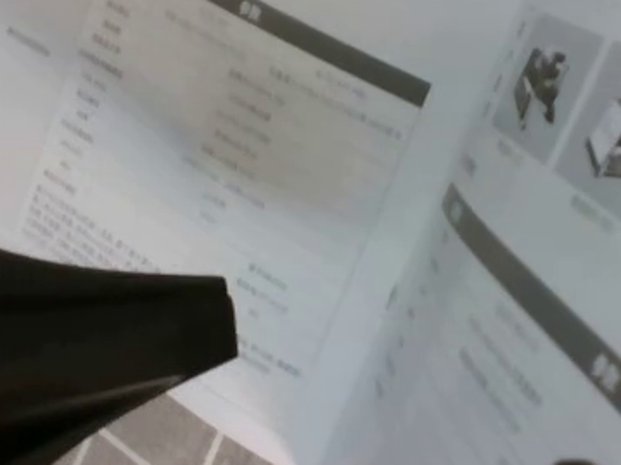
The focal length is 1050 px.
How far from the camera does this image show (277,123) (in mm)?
328

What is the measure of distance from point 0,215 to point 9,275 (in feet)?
0.480

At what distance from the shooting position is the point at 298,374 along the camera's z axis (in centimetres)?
33.1

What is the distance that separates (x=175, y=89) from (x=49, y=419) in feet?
0.433

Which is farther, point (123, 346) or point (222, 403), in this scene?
point (222, 403)

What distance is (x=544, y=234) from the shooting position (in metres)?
0.246

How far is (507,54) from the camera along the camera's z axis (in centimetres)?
28.1

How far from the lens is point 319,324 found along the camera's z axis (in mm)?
325

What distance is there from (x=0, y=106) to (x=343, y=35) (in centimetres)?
14.0

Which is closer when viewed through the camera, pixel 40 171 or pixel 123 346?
pixel 123 346

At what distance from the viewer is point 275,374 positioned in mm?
335

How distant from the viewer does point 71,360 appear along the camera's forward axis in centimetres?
24.6

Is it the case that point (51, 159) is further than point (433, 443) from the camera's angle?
Yes

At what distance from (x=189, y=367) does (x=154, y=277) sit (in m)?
0.024

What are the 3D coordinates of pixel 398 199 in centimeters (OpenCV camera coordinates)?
(2.6, -1.0, 30.7)

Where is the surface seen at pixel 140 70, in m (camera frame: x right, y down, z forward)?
(-0.055, -0.053, 0.352)

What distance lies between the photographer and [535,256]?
0.809 ft

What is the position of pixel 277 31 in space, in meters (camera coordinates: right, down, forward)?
(-0.010, -0.061, 0.325)

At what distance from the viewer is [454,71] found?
0.965 ft

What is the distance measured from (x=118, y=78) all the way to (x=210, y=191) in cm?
5.1

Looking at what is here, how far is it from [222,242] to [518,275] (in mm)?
121
